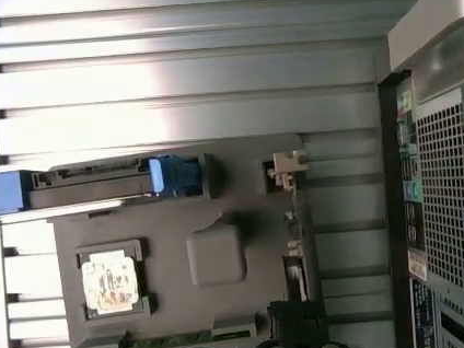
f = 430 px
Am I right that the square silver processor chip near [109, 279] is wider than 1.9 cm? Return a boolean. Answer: true
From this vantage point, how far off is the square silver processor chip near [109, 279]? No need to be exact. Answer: 35 cm
